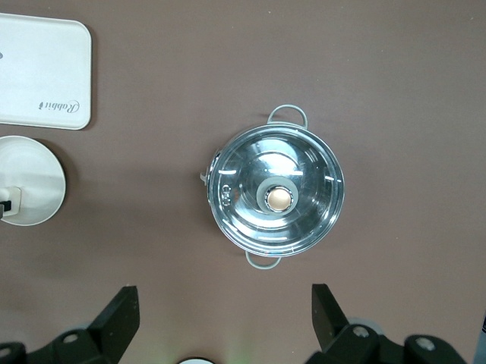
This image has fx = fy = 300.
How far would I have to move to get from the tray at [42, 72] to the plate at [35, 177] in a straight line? roughly 22.9 cm
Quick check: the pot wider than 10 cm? yes
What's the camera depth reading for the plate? roughly 65.0 cm
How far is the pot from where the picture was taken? roughly 47.1 cm
